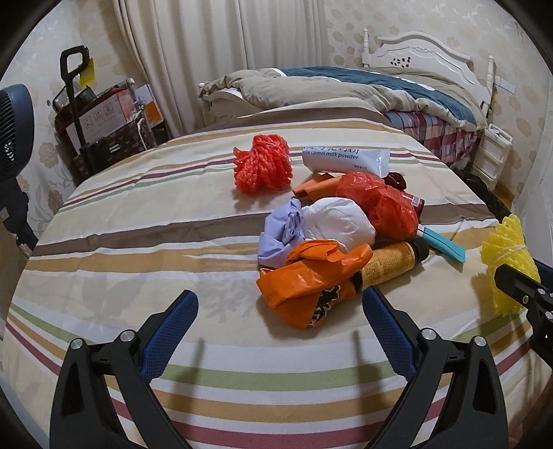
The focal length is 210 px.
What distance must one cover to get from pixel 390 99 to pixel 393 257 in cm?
57.1

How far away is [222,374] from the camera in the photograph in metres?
0.105

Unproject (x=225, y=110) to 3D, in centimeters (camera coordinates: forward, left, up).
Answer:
(107.4, 30.8, 71.8)

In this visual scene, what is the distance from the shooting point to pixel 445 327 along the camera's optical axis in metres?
0.104

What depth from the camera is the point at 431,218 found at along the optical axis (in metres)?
0.175

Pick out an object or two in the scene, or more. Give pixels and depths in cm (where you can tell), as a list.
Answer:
- red foam net (262, 162)
- fan (13, 137)
- striped bed (138, 224): 21.0 cm
- red-orange bag (387, 207): 13.4 cm
- white tube (345, 159): 19.0 cm
- orange plastic bag (311, 279): 11.3 cm

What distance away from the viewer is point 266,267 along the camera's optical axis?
158 millimetres

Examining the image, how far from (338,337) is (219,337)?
7.6 cm

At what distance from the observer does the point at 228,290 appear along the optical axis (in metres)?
0.147

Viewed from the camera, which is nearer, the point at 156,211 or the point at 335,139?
the point at 156,211

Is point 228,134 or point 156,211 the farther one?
point 228,134

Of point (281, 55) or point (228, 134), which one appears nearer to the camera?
point (228, 134)

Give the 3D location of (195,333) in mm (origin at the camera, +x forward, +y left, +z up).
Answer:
(124, 56, -69)

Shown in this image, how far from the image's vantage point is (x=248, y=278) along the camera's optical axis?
0.153 metres

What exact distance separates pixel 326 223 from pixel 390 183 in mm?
88

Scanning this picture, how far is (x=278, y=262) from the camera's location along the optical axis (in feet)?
0.485

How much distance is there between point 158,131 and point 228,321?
6.054 feet

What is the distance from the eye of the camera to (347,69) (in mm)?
1438
